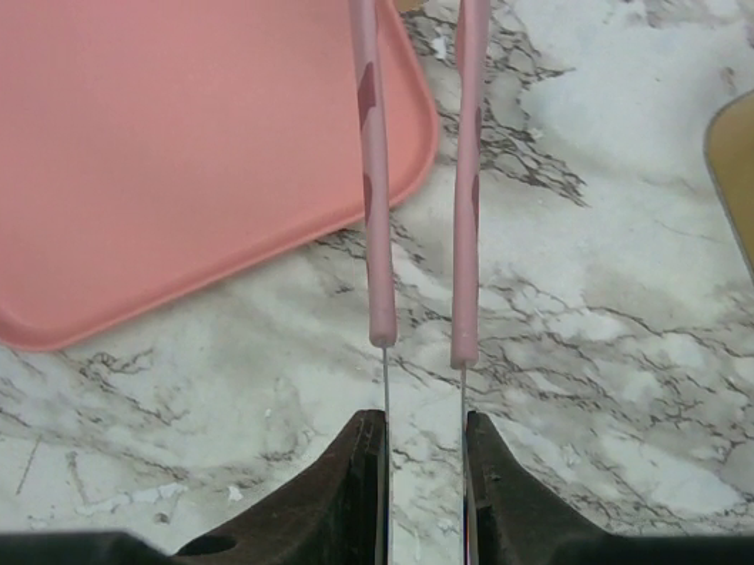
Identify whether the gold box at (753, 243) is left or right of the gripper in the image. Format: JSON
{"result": "right"}

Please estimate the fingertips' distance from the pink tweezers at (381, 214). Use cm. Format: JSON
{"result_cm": 5.0}

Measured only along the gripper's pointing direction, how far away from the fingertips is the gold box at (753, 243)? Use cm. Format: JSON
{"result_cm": 12.8}

